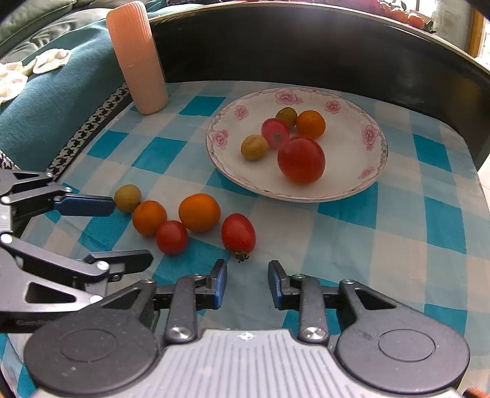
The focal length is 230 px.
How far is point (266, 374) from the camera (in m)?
0.043
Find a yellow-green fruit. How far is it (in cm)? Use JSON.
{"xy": [128, 195], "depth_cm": 20.3}
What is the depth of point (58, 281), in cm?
8.9
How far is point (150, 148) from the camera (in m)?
0.269
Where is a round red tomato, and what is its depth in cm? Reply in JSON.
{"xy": [300, 158], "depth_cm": 17.9}
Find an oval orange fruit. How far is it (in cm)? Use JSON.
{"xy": [199, 212], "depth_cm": 17.7}
